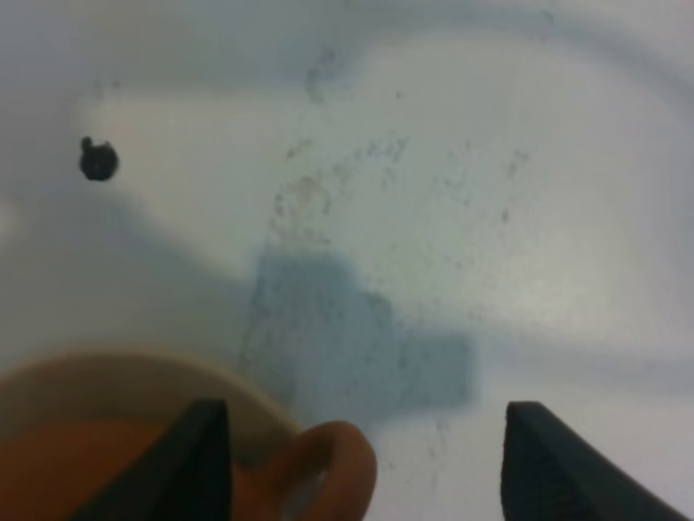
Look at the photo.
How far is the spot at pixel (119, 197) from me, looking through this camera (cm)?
Approximately 16.7 cm.

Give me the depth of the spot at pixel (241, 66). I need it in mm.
Approximately 164 mm.

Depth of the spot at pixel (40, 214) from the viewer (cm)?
Approximately 16.7 cm.

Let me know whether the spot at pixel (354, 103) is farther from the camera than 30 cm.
Nope.

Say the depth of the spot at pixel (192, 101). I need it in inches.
Approximately 6.5 in.

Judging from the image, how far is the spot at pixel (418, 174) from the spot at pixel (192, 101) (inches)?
Approximately 2.3 in.

